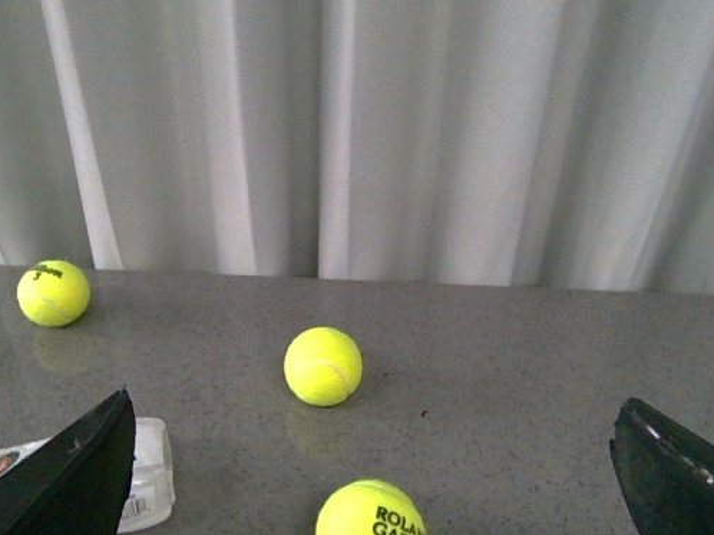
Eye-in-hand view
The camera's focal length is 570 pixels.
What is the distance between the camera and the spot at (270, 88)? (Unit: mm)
Around 596 mm
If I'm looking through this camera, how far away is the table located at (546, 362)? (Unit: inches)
Around 23.0 in
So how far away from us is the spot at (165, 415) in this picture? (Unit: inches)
Around 18.9 in
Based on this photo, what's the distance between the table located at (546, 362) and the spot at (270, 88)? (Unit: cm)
Around 39.9 cm
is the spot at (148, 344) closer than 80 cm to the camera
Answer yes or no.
Yes
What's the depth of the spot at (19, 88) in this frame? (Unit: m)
Around 0.609 m
